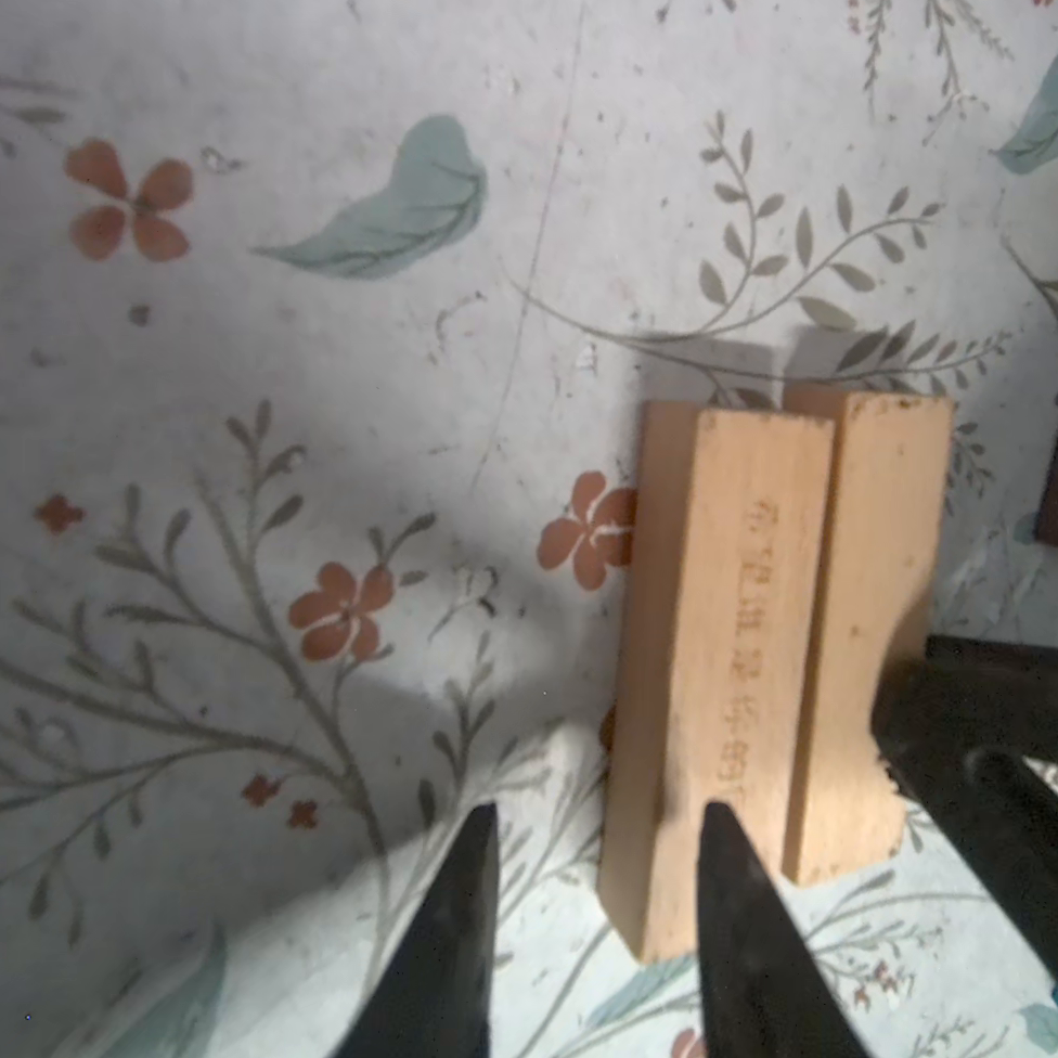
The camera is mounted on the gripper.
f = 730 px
### What length does the tan plank at (730, 468) have?
7.4 centimeters

### For my lab report, what is the width of the tan plank at (730, 468)?
2.7 centimeters

